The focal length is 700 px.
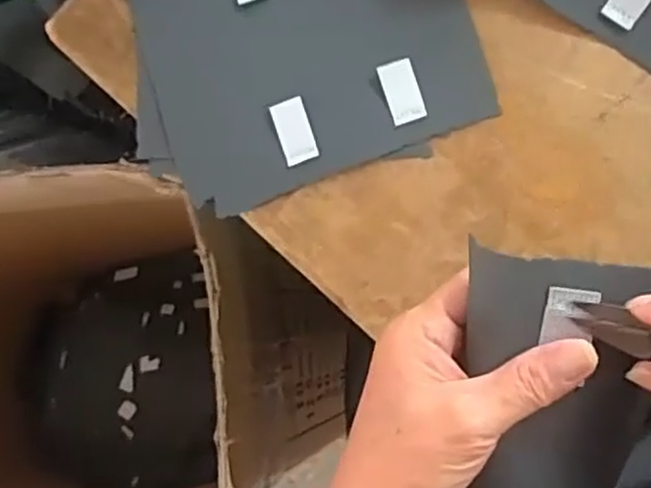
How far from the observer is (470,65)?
15.97 inches

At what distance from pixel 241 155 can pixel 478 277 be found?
22.0 centimetres

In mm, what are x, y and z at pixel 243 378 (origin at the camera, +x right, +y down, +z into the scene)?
(-68, 123, 668)

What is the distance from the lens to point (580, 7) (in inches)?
15.10

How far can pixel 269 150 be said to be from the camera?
1.411 feet

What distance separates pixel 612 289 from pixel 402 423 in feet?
0.30

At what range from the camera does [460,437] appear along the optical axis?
23.7 cm

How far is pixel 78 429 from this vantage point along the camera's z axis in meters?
1.15

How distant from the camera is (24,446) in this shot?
1188 millimetres

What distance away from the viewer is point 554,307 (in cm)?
24.9

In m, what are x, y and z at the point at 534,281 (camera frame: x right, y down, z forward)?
(0.077, 0.014, 0.248)

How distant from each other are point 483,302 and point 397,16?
22.5cm

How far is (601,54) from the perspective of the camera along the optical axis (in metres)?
0.38

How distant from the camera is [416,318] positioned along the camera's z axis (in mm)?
262

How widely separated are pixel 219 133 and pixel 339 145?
0.07 metres

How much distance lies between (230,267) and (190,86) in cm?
24.8

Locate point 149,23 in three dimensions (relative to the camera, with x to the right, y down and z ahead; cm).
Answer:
(-10.3, -13.5, 45.6)
